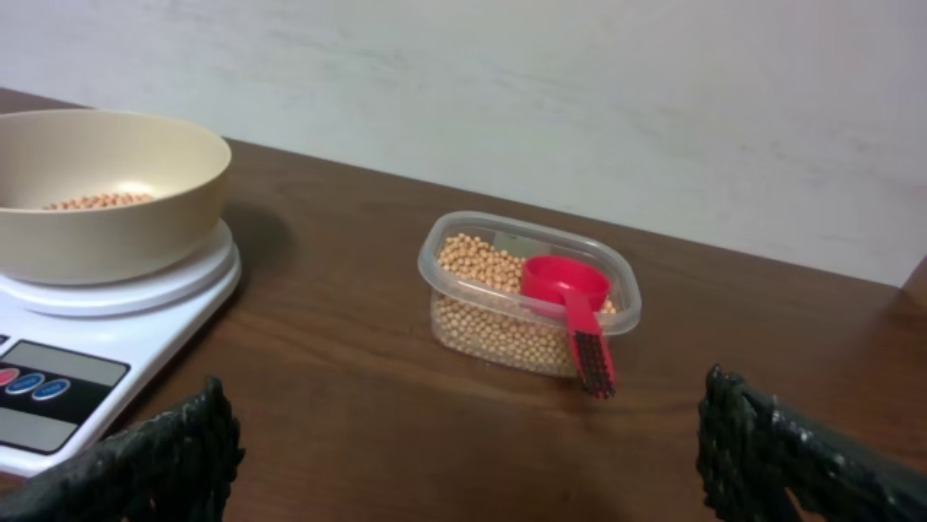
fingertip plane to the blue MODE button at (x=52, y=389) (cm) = 12.2
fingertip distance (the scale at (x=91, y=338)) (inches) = 11.1
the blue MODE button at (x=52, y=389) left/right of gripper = left
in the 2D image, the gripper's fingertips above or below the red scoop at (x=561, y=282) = below
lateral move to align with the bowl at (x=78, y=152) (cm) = 28.8 left
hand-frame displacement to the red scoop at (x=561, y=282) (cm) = 7.6 right, 9.4 down, 24.7 forward
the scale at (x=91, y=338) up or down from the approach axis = down
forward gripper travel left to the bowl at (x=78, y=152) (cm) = 27.7
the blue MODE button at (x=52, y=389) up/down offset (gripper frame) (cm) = 9.4 down
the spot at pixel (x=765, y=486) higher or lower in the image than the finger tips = lower
